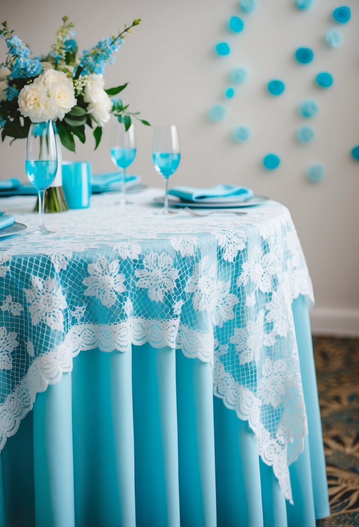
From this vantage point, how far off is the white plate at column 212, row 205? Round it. About 184 cm
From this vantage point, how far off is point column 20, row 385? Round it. About 142 cm
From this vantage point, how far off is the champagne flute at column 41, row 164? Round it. About 155 cm
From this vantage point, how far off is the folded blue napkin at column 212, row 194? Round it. About 189 cm
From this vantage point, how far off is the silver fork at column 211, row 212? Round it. About 180 cm
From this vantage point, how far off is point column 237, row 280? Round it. About 154 cm
